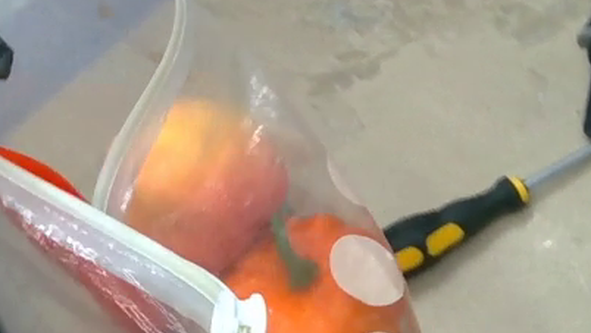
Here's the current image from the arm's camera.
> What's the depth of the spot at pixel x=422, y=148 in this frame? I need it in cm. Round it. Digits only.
43
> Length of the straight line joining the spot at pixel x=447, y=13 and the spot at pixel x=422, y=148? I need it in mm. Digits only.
126
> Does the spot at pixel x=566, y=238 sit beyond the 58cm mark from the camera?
Nope
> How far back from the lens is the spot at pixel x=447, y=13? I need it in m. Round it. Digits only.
0.50
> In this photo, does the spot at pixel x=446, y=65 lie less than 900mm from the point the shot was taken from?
Yep
